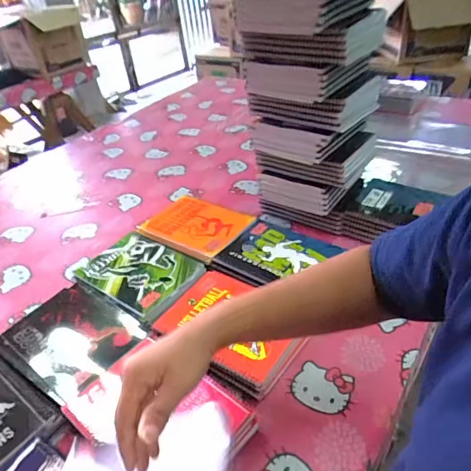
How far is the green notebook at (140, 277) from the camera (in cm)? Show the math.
Edges: (73, 274), (205, 268)
True size ≈ 24.1 cm
Apparent size = √((205 - 73)² + (274 - 268)²) = 132 px
Focal length ≈ 410 px
Depth = focal length · true size / apparent size = 410 · 24.1 / 132 = 74.9 cm
